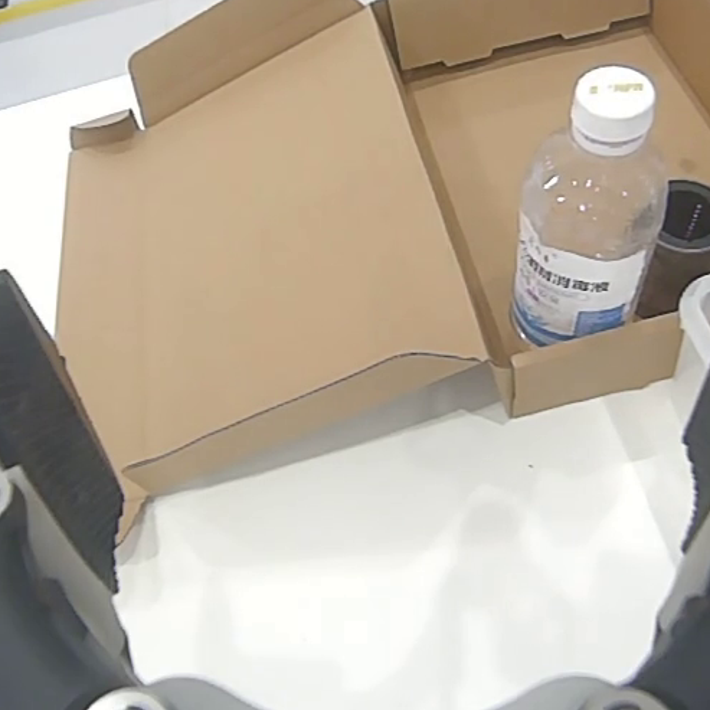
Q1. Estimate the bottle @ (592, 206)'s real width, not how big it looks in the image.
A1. Approximately 5.9 centimeters

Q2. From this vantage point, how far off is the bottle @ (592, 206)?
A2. Approximately 28.5 centimeters

